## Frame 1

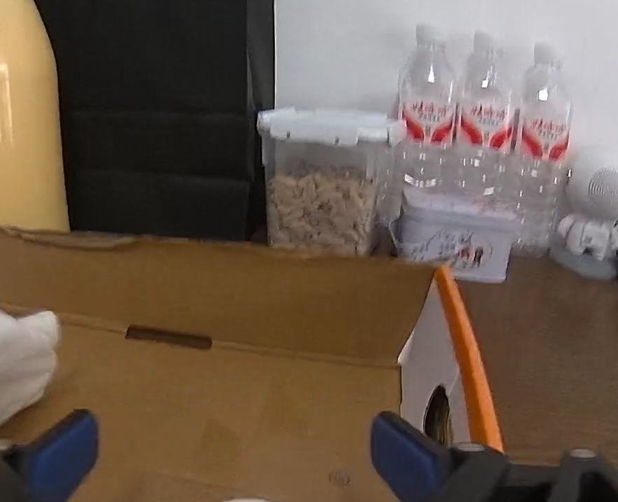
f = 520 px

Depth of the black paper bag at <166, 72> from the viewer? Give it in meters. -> Looks like 0.454 meters.
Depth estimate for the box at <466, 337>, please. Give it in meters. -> 0.211 meters from the camera.
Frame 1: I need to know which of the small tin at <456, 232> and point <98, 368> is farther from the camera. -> Looks like the small tin at <456, 232>.
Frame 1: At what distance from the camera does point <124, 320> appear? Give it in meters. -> 0.323 meters from the camera.
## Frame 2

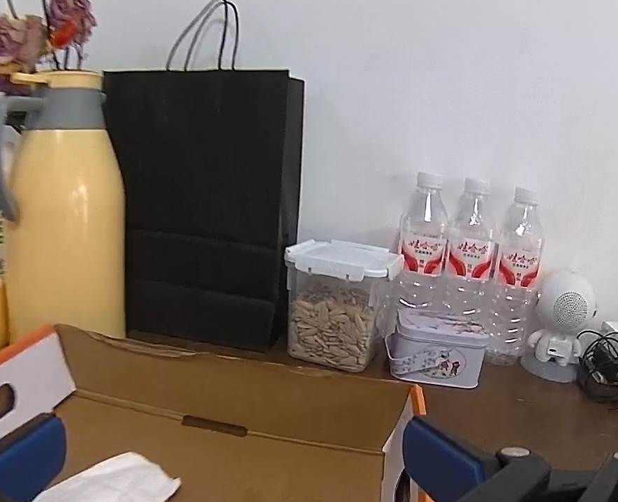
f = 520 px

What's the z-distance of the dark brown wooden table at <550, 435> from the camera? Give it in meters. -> I'd estimate 0.465 meters.
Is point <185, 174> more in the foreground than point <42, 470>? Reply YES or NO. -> NO
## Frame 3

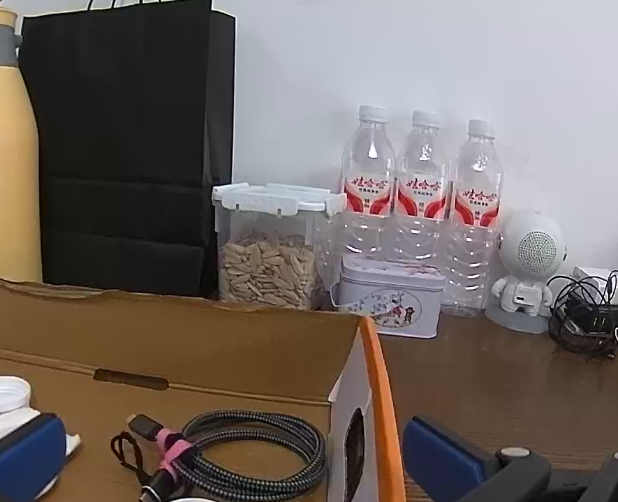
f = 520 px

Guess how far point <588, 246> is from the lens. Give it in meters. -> It's 0.604 meters away.
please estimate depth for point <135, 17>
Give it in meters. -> The camera is 0.495 meters from point <135, 17>.
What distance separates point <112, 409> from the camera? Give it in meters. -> Point <112, 409> sits about 0.314 meters away.
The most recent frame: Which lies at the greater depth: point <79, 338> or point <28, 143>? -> Point <28, 143>, by depth.
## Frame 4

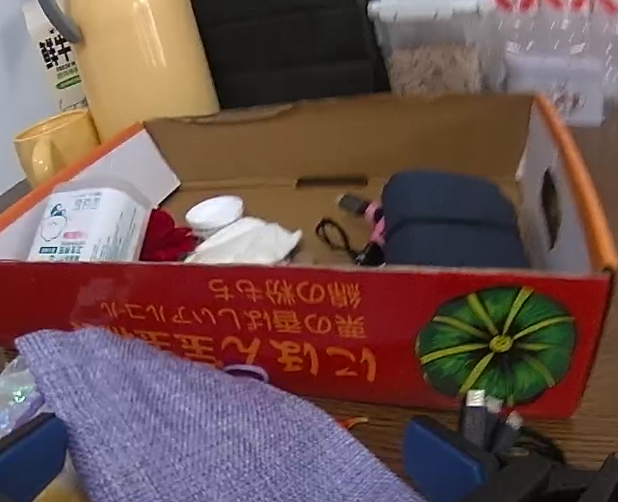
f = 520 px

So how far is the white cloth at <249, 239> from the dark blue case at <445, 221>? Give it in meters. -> About 0.136 meters.
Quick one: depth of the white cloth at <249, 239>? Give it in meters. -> Estimated at 0.328 meters.
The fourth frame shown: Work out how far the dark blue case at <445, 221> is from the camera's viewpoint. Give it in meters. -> I'd estimate 0.237 meters.
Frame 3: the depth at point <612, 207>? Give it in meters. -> Around 0.591 meters.
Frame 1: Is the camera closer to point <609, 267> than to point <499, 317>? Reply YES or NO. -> NO
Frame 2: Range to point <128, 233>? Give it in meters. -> It's roughly 0.620 meters from the lens.
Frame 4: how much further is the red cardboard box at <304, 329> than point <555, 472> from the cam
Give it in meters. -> 0.110 meters.
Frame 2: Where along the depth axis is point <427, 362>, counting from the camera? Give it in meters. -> Approximately 0.556 meters.
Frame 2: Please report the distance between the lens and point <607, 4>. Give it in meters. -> About 0.568 meters from the camera.
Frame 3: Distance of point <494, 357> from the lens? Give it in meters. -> About 0.476 meters from the camera.
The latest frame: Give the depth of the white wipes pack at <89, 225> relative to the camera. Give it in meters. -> Around 0.262 meters.
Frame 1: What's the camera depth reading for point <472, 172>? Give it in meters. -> Approximately 0.501 meters.
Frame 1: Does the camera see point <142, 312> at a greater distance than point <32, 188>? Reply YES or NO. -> NO
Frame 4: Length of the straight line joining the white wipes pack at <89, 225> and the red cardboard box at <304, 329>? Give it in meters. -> Estimated: 0.141 meters.
